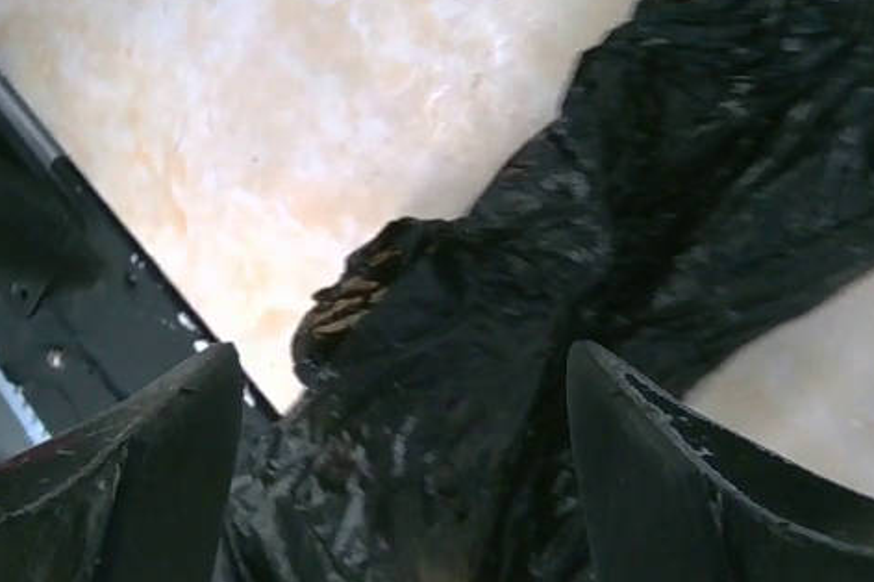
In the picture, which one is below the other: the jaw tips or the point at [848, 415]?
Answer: The point at [848, 415].
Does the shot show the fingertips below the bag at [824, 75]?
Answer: Yes.
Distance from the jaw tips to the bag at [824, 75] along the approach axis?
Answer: 8.9 centimeters.
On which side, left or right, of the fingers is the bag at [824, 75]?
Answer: Right.
